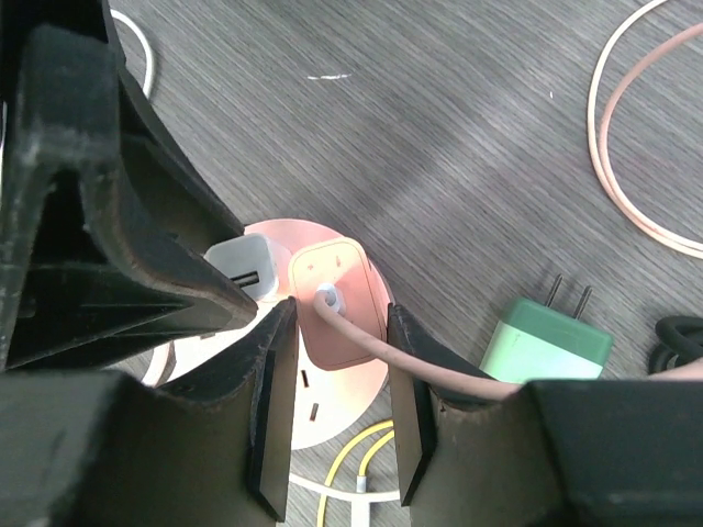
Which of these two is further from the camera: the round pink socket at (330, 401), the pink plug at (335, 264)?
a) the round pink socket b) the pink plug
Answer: a
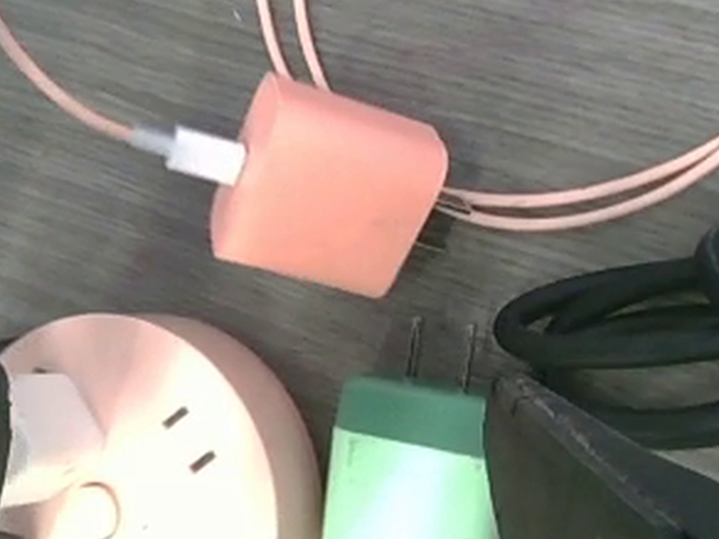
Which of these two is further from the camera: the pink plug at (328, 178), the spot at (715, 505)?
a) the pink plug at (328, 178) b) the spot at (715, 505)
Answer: a
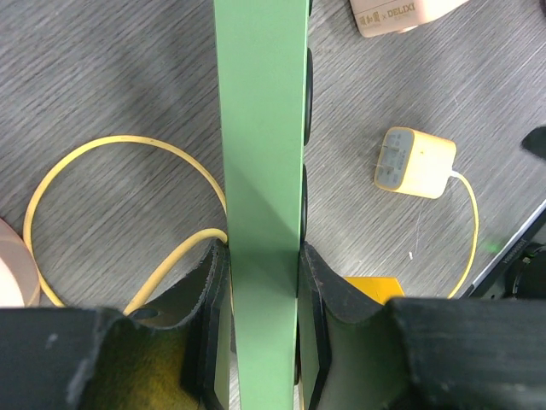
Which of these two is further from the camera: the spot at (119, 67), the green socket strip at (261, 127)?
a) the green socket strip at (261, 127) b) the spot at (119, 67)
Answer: b
